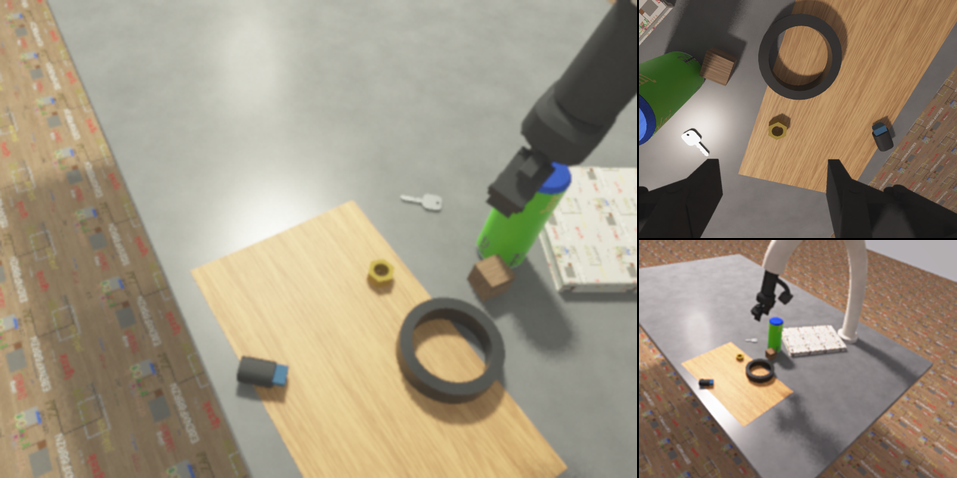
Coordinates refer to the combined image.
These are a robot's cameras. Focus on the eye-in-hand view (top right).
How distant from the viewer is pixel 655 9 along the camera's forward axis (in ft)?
0.721

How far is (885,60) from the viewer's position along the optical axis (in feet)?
0.945

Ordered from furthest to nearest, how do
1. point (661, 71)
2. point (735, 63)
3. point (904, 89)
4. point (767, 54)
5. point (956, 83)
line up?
point (956, 83)
point (904, 89)
point (735, 63)
point (767, 54)
point (661, 71)

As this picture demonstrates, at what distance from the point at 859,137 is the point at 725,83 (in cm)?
21.7

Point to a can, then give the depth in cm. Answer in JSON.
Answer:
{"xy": [665, 89], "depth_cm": 17.6}

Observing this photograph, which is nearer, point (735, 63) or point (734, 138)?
point (735, 63)

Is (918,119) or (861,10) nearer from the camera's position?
(861,10)

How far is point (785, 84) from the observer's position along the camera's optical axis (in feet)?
0.921

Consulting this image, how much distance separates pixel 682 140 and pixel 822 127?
0.678ft

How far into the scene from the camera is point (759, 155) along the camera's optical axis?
33.5 centimetres

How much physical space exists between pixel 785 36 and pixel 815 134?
0.488 feet

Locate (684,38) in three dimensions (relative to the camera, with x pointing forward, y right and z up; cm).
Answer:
(25.1, -13.4, 9.5)

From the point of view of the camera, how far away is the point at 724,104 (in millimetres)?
292

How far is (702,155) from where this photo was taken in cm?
32.4

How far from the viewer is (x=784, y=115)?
30.8cm

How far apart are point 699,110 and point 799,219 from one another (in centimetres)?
27.5

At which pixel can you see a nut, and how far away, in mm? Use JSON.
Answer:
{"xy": [778, 133], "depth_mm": 313}

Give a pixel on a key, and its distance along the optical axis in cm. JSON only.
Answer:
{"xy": [694, 140], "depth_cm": 30.7}

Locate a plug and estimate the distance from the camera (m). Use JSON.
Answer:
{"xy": [882, 136], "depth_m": 0.321}

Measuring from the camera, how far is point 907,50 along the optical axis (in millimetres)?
285

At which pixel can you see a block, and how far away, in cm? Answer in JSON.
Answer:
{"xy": [718, 66], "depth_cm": 23.9}

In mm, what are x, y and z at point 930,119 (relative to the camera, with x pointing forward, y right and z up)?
(1233, 769, -4)
